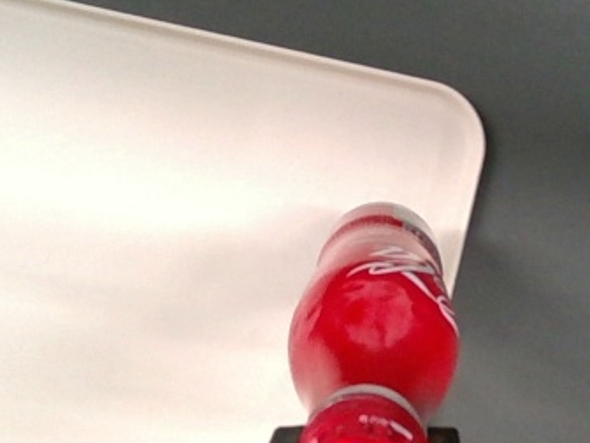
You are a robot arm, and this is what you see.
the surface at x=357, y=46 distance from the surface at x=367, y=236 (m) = 0.174
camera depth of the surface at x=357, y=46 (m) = 0.371
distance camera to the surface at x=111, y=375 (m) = 0.407
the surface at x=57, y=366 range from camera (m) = 0.413
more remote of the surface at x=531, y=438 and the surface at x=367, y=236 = surface at x=531, y=438
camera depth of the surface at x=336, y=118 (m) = 0.374
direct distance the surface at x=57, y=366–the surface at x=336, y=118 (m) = 0.215
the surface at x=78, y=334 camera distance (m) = 0.409
